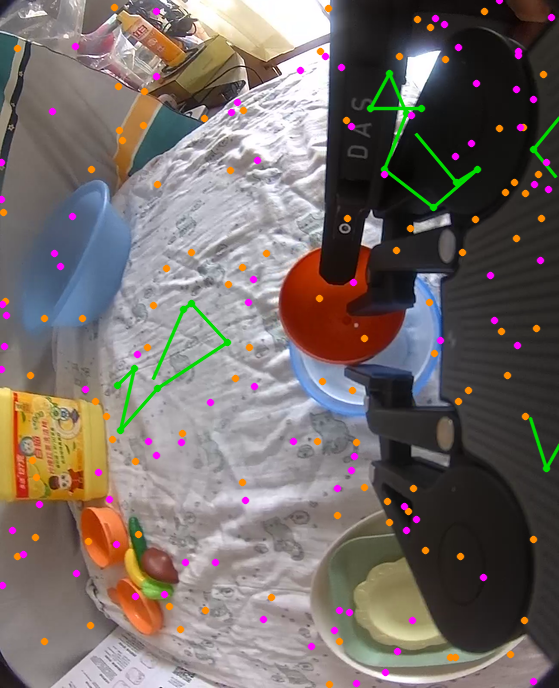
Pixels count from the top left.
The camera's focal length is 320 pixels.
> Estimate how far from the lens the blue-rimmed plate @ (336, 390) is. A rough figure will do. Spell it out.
eight inches
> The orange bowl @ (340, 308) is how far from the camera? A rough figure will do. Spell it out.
six inches
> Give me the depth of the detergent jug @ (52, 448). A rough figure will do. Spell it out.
thirteen inches
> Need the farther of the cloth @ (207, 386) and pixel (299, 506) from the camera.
the cloth @ (207, 386)
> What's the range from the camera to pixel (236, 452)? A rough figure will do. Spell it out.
eleven inches
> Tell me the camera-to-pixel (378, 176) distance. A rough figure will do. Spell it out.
three inches
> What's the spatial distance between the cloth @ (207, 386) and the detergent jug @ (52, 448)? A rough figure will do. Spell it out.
ten inches
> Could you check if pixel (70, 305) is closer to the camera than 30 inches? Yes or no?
yes
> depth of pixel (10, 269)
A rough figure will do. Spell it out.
seventeen inches
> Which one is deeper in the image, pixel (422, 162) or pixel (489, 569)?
pixel (422, 162)
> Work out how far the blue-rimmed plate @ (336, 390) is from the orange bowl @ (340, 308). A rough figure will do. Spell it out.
three inches
